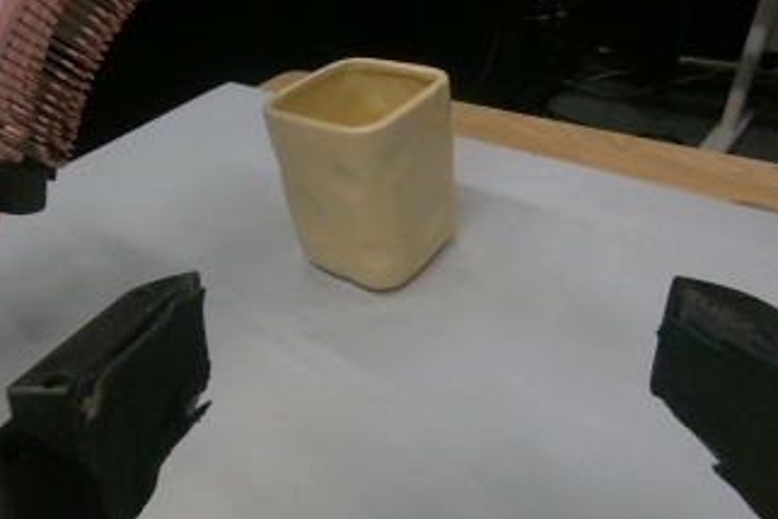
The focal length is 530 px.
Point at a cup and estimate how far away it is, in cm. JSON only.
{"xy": [382, 97], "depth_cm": 32.3}
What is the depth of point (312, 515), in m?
0.226
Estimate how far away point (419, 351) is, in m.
0.284
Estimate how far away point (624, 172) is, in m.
0.419
